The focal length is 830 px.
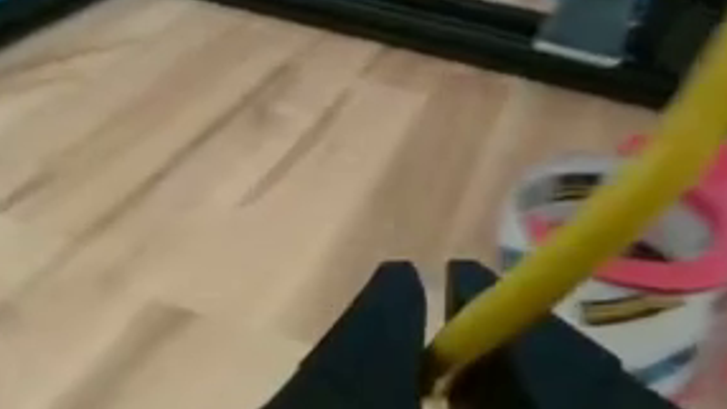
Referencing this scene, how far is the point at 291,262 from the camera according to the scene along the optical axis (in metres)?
0.331

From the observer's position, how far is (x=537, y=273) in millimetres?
81

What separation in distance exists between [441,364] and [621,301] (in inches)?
7.28

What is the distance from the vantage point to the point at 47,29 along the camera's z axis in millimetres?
495

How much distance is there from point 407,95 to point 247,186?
0.459 feet

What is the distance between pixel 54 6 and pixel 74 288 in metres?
0.275

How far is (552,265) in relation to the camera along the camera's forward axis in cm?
8.1

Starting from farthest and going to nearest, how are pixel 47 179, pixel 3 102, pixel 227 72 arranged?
pixel 227 72, pixel 3 102, pixel 47 179

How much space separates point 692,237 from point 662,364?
53 millimetres

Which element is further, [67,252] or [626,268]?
[67,252]

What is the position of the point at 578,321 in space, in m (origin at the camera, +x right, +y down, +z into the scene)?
(0.068, 0.037, 0.267)

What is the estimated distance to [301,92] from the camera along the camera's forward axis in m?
0.461

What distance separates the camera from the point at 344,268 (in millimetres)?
332

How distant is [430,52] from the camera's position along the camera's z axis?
53.0 cm

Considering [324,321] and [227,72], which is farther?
[227,72]

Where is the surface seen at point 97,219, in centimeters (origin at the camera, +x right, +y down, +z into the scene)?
(-11.0, 0.6, 33.8)

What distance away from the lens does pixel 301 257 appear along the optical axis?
13.13 inches

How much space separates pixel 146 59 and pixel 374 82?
13.5cm

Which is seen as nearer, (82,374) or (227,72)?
(82,374)

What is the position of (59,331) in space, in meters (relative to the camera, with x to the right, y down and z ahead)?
(-0.104, 0.043, 0.282)

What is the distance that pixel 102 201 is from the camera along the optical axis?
0.348m

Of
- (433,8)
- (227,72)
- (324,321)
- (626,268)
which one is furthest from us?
(433,8)

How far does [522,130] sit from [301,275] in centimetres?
18.4
